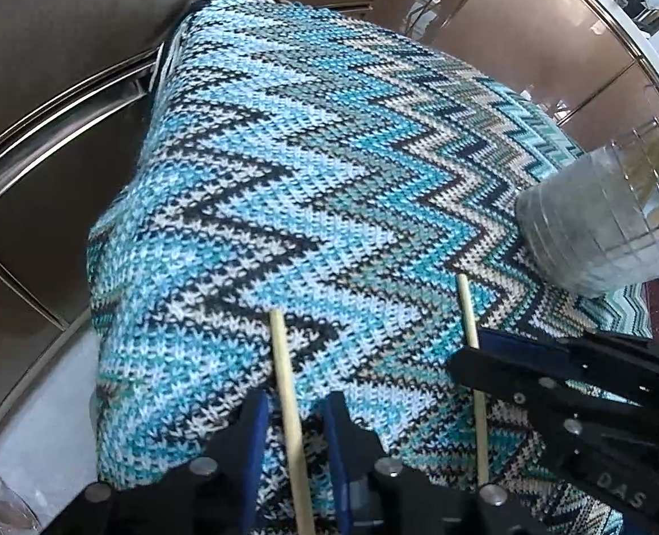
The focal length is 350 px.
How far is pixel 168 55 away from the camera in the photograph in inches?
8.29

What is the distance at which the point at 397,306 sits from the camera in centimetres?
15.4

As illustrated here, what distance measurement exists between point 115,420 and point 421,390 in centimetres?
12.5

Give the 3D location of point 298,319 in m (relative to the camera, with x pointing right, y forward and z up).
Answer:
(-0.012, 0.132, -0.020)

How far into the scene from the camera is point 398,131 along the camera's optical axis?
0.21 meters

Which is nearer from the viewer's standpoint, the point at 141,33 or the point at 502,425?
the point at 502,425

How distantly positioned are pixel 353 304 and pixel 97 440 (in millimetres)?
120

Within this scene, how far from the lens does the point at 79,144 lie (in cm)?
20.2

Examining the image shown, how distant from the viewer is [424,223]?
0.18 meters

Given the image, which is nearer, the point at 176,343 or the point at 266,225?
the point at 176,343

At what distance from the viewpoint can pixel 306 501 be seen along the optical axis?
0.10m

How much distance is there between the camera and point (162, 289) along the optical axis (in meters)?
0.12

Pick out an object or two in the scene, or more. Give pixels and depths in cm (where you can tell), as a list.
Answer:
- blue zigzag knitted cloth (302, 166): 16.4 cm
- clear plastic cup (596, 223)

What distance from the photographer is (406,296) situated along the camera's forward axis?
158 mm

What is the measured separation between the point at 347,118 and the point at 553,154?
28.5 centimetres

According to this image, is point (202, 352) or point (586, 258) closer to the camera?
point (202, 352)

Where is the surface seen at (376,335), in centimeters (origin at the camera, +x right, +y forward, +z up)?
(2.0, 14.4, -2.8)

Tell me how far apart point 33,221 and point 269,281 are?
230 mm
